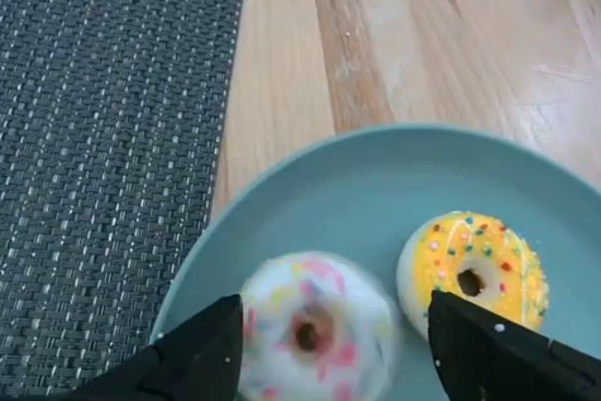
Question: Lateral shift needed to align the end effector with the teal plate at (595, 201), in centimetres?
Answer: Right 10.6 centimetres.

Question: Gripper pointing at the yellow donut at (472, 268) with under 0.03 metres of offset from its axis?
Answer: No.

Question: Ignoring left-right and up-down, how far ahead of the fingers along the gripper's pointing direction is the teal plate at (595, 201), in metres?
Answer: 0.055 metres.

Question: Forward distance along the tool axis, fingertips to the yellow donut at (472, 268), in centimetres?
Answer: 2.3 centimetres.

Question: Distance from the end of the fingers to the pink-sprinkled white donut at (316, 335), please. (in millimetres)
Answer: 11 millimetres.

